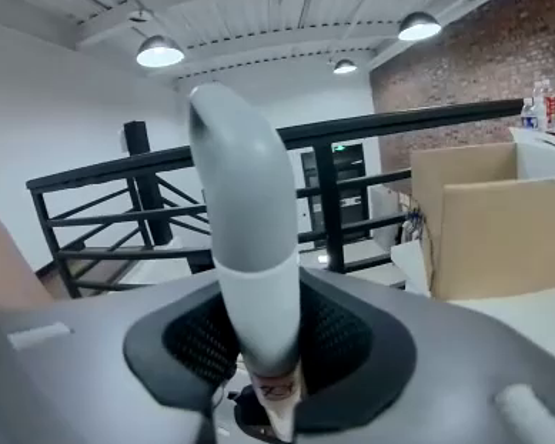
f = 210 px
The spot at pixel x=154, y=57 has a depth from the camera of 166.6 cm.
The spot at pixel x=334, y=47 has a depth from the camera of 439.3 cm.
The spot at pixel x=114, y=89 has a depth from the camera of 262.4 cm.
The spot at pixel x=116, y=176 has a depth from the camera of 73.0 cm.
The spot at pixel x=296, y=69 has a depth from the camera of 497.0 cm.
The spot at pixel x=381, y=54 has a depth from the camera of 389.8 cm.
